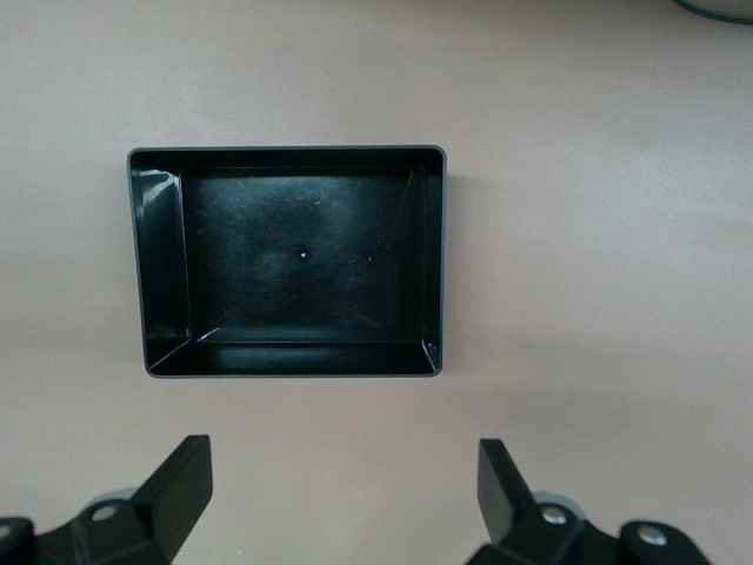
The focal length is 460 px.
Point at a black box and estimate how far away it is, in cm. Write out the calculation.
Location: (288, 151)
Endpoints: (287, 148), (287, 376)
Span in pixels = 376 − 148 = 228 px
Real span ≈ 24.4 cm
Depth = focal length × real span ÷ span in pixels = 460 × 24.4 ÷ 228 = 49.2 cm
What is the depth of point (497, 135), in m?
0.543
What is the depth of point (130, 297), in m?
0.574
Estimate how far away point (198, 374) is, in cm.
48.6
